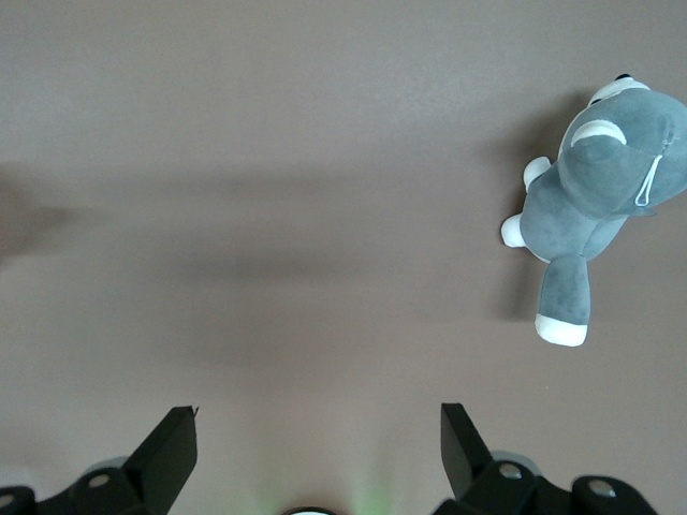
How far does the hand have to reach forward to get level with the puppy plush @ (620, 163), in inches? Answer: Approx. 8.0 inches
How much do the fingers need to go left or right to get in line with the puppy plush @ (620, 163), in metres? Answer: Right: 0.249 metres
